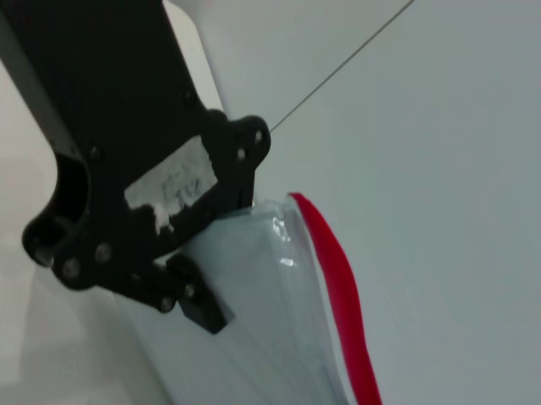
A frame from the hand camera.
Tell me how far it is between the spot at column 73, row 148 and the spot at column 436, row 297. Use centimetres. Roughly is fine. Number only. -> 30
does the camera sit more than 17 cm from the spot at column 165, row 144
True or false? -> false
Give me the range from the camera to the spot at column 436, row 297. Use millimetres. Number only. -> 365
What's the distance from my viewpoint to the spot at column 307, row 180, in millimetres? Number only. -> 479
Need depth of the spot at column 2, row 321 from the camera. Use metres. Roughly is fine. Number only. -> 0.26
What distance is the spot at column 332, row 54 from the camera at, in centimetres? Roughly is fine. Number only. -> 48
